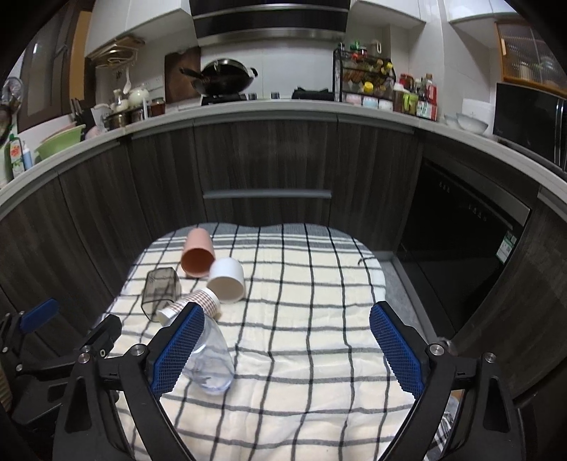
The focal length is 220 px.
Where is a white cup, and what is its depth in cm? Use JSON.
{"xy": [227, 284], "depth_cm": 36.0}
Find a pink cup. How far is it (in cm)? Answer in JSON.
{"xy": [197, 256], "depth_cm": 45.1}
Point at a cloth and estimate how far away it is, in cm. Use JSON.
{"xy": [315, 389], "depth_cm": 25.4}
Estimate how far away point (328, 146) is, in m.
0.829
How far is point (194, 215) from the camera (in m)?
1.019
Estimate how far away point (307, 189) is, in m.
0.945
